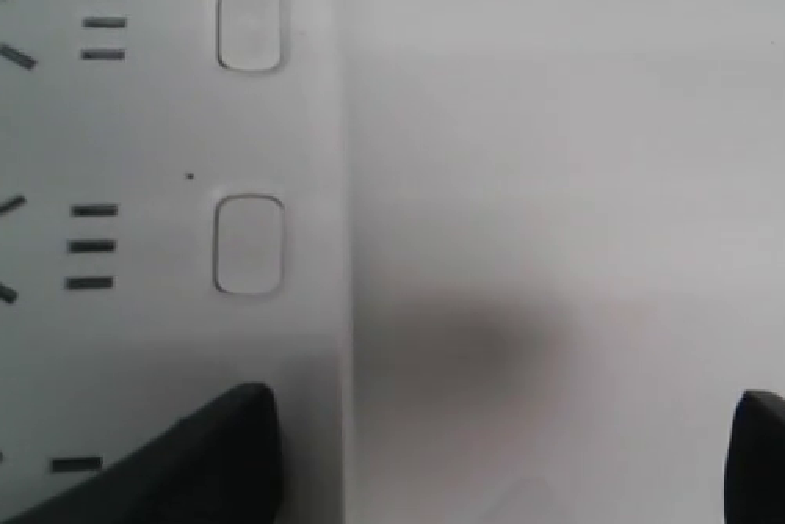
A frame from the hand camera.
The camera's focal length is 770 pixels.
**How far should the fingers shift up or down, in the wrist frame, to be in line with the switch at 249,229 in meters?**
up 0.035m

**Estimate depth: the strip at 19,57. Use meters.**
0.128m

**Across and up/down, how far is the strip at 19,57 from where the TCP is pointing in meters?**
left 0.079m, up 0.061m

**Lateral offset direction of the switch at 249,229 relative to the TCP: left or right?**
left

